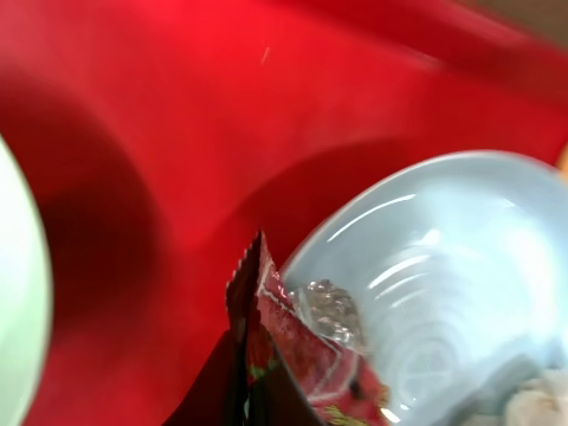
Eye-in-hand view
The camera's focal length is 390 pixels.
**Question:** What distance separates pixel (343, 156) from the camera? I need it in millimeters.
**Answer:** Approximately 139 millimetres.

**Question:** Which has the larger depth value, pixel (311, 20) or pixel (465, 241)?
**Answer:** Pixel (465, 241).

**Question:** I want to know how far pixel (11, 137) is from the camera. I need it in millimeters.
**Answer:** Approximately 99 millimetres.

